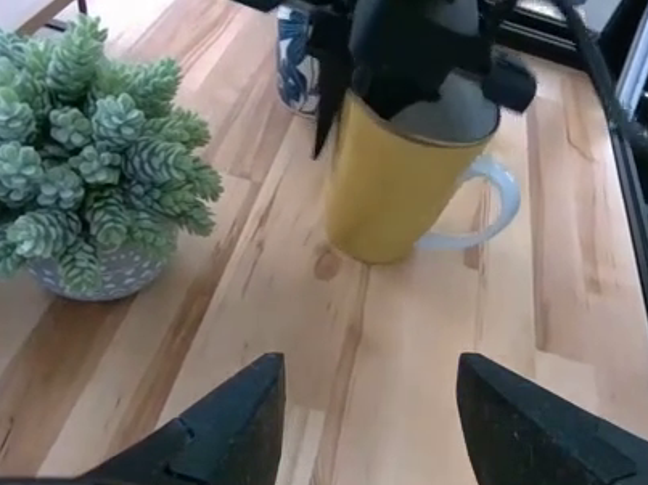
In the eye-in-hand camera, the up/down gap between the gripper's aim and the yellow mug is 2.5 centimeters up.
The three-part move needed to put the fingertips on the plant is 12.9 centimeters left, 3.1 centimeters up and 11.8 centimeters forward.
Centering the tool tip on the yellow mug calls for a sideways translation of 3.2 centimeters right.
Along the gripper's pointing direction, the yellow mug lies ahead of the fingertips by 19.8 centimeters.
